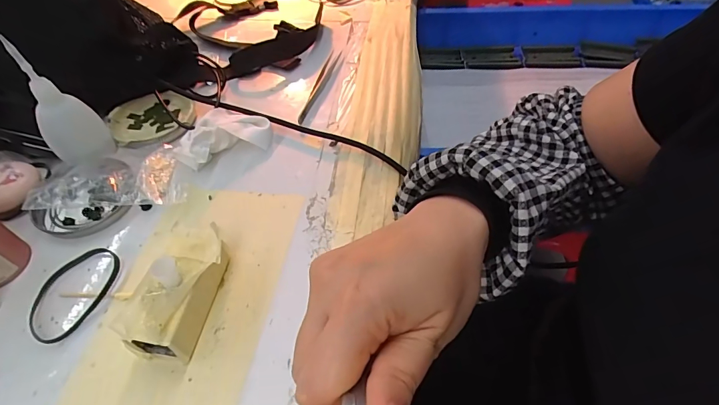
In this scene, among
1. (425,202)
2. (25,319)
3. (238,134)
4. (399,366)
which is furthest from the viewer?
(238,134)

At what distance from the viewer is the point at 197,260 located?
0.26 metres

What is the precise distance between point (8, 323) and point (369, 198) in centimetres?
26.6

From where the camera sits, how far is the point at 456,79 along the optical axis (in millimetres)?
683

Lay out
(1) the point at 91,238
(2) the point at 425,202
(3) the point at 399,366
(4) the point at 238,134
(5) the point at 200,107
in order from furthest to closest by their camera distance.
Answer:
(5) the point at 200,107
(4) the point at 238,134
(1) the point at 91,238
(2) the point at 425,202
(3) the point at 399,366

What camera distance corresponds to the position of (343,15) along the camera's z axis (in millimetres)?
527

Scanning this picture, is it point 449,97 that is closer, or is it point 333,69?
point 333,69

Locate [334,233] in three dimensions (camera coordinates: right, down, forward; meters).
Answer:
(-0.019, 0.024, 0.311)

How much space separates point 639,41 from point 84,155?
2.874 feet

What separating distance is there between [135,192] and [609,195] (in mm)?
373

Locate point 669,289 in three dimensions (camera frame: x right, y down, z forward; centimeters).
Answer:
(23.5, 6.6, 30.5)

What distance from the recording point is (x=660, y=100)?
0.28 metres

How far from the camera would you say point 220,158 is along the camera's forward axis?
0.36m

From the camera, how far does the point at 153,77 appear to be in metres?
0.40

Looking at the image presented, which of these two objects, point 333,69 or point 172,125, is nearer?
point 172,125

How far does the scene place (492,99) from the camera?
655 millimetres

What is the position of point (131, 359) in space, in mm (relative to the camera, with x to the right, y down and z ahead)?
(-143, 99, 252)

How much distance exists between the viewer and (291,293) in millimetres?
278

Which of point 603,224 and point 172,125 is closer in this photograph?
point 603,224

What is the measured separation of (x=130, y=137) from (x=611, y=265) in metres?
0.45

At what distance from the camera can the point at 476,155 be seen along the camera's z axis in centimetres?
22.5

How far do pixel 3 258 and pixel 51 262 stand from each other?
27mm
